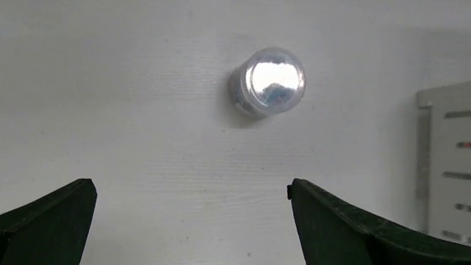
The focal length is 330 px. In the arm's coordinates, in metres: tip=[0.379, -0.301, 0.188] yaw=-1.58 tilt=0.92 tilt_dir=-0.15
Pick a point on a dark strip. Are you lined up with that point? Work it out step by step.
Dark strip: at (452, 115)
Going straight down, the gripper lands at: (166, 169)
Gap right in the image: about 0.289 m
Gap up in the image: about 0.052 m
Image right, in the arm's axes = (cos(yaw), sin(yaw)) = (cos(-1.58), sin(-1.58)) = (-0.009, -1.000)
Image up, in the arm's axes = (-sin(yaw), cos(yaw)) = (1.000, -0.009)
Move = gap right * image right + gap up * image up = 0.289 * (-0.009, -1.000) + 0.052 * (1.000, -0.009) = (0.049, -0.289) m
Target = tip + move = (0.379, -0.301) + (0.049, -0.289) = (0.428, -0.590) m
Distance to move = sqrt(0.049^2 + (-0.289)^2) = 0.293 m
Lined up (within 0.02 m)? 0.293 >= 0.02, so no
